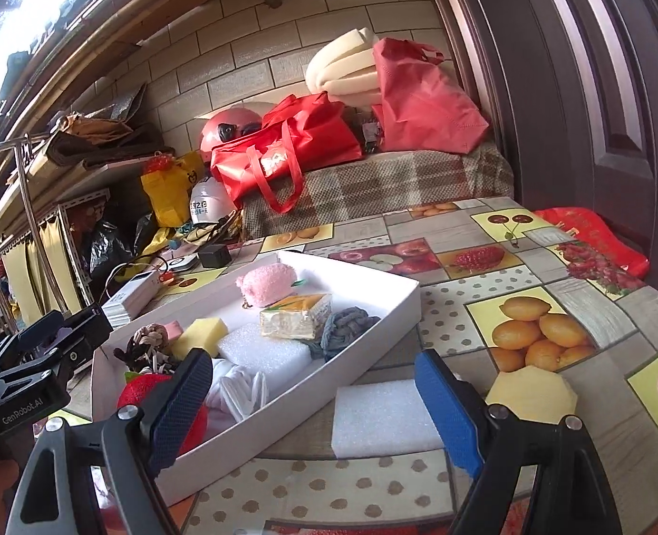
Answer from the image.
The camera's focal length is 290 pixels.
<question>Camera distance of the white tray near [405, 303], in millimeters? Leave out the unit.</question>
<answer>246</answer>
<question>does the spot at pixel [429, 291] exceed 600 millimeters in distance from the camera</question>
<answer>No.</answer>
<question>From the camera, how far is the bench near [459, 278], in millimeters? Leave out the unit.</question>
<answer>324</answer>
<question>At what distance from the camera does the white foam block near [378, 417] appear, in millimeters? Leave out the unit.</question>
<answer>163</answer>
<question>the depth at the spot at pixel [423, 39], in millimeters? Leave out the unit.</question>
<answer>787</answer>
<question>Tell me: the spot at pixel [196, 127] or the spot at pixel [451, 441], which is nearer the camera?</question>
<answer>spot at pixel [451, 441]</answer>
